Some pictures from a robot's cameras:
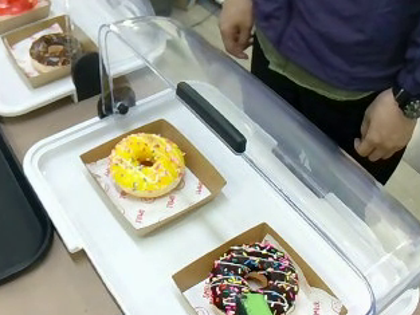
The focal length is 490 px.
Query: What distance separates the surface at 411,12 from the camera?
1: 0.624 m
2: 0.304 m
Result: 1
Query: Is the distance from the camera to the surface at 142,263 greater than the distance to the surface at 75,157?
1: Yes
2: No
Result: 2
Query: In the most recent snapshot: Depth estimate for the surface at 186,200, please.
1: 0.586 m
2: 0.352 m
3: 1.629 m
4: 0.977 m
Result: 1
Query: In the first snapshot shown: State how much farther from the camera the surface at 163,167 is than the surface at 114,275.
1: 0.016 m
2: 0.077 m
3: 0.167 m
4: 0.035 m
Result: 2
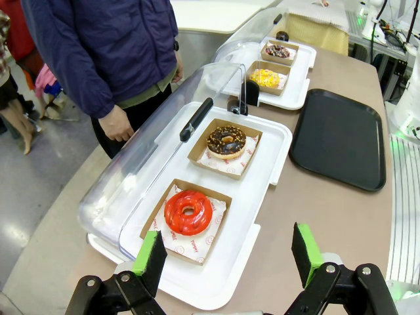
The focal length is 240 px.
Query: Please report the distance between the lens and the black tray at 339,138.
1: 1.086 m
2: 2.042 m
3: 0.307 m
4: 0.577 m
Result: 4
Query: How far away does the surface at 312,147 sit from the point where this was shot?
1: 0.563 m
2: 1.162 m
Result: 1
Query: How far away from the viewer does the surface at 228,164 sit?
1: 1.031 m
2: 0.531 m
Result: 2
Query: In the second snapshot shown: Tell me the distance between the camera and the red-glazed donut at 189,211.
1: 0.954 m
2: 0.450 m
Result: 2
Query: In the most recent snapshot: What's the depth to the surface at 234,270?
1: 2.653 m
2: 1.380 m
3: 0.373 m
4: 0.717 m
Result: 3
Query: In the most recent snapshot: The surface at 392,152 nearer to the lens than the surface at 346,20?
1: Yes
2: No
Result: 1
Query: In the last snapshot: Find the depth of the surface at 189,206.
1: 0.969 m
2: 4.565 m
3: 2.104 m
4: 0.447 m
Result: 4
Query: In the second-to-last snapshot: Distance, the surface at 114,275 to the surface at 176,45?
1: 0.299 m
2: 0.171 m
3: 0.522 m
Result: 1
